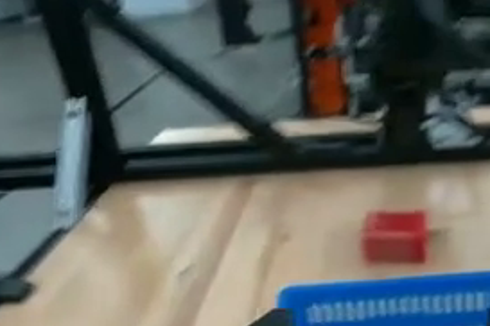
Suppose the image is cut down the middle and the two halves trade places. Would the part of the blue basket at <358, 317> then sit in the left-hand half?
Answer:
Yes
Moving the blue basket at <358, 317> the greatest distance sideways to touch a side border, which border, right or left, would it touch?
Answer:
Left
